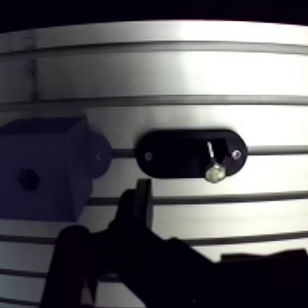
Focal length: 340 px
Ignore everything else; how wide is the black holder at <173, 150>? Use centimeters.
~4.3 cm
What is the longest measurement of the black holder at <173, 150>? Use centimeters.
~10.3 cm
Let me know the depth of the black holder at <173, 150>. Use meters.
~0.305 m
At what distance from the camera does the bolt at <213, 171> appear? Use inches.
~10.6 in
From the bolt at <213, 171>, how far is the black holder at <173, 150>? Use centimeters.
~5.1 cm
